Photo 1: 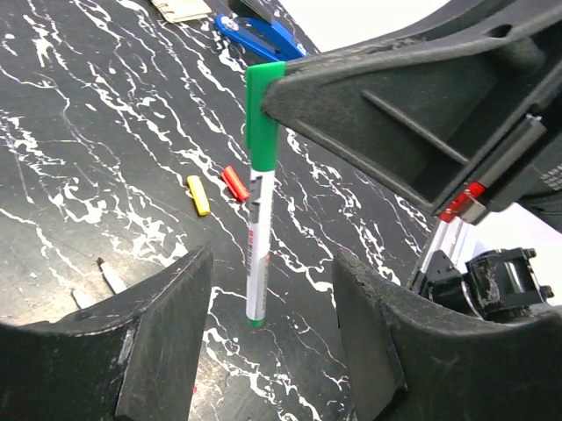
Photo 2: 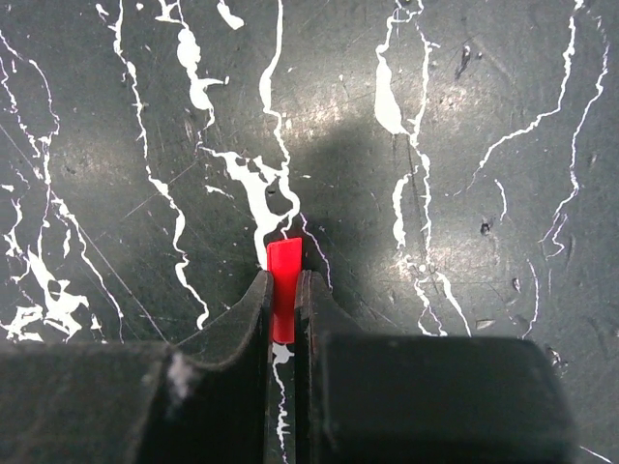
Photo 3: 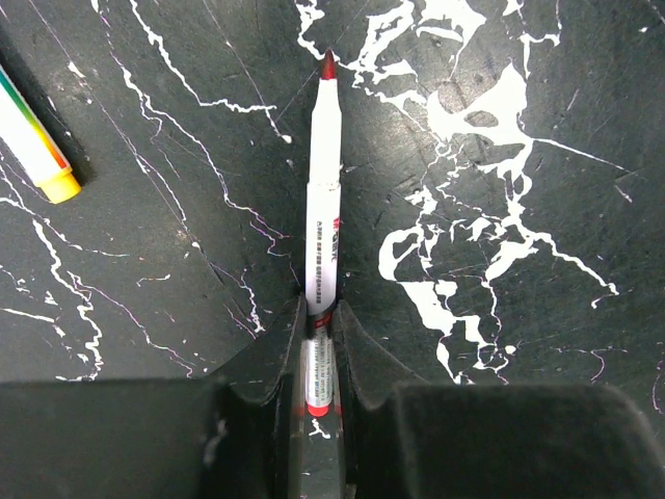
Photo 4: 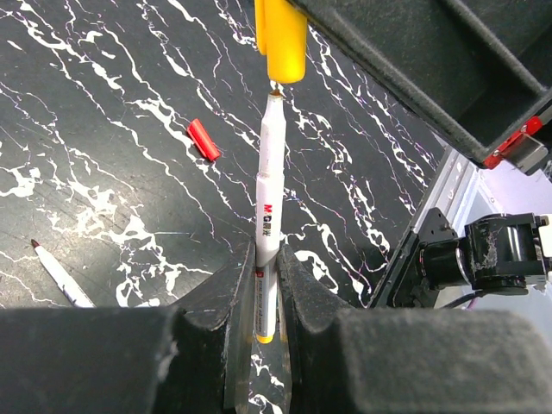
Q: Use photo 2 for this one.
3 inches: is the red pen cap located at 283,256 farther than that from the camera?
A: yes
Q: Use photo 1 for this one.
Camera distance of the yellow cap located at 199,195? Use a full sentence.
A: Judging by eye, the yellow cap located at 199,195 is 14.0 inches from the camera.
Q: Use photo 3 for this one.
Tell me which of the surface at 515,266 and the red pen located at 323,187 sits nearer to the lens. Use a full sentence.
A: Of the surface at 515,266 and the red pen located at 323,187, the lower depth value goes to the red pen located at 323,187.
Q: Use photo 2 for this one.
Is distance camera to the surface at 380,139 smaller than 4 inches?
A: no
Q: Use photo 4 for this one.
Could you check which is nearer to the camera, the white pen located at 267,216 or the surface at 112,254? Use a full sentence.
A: Comparing the white pen located at 267,216 with the surface at 112,254, the nearer to the camera is the white pen located at 267,216.
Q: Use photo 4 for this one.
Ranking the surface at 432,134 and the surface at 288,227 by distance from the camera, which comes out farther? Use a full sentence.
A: Looking at the surface at 432,134 and the surface at 288,227, the one further back is the surface at 432,134.
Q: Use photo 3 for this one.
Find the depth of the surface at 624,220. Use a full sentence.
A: The z-distance from the camera to the surface at 624,220 is 5.2 inches.
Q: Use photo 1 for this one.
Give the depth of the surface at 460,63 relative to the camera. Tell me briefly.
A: The surface at 460,63 sits 4.8 inches from the camera.
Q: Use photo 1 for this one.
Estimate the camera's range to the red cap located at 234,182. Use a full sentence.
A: The distance between the camera and the red cap located at 234,182 comes out to 15.3 inches.
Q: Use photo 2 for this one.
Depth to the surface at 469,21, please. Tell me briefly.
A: The surface at 469,21 sits 5.1 inches from the camera.
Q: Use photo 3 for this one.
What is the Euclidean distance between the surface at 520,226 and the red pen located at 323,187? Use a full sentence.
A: The surface at 520,226 and the red pen located at 323,187 sit about 2.6 inches from each other.
